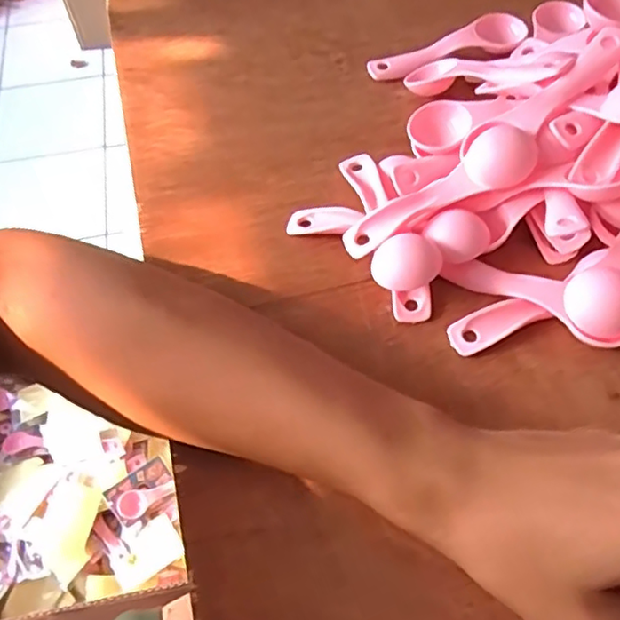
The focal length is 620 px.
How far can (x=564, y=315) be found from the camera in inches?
12.69

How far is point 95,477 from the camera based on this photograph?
922 millimetres

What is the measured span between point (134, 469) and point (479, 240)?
73.6 cm

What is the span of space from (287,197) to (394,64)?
0.463 ft

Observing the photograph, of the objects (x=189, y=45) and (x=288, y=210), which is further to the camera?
(x=189, y=45)

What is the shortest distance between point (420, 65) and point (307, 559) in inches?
13.36

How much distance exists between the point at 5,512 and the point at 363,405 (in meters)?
0.83

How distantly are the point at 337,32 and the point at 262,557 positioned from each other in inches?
15.23

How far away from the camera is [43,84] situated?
2.16m

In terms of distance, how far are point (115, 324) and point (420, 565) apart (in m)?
0.18

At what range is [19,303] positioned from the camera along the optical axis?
28.8 centimetres

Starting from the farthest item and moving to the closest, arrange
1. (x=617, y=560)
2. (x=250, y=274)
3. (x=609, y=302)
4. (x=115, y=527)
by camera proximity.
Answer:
(x=115, y=527), (x=250, y=274), (x=609, y=302), (x=617, y=560)

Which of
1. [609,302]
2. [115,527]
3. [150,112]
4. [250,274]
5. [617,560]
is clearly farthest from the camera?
[115,527]

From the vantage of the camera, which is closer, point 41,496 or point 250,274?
point 250,274

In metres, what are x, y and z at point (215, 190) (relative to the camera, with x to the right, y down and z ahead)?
(-0.061, -0.077, 0.395)

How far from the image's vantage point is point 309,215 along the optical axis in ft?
1.22

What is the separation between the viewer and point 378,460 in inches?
9.86

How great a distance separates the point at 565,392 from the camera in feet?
1.03

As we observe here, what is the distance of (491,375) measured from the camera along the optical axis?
31.8 cm

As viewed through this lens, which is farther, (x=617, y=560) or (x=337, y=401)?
(x=337, y=401)

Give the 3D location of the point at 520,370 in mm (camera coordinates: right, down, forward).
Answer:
(109, 31, 318)

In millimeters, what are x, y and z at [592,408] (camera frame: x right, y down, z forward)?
(142, 49, 308)

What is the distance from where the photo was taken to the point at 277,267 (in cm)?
36.1
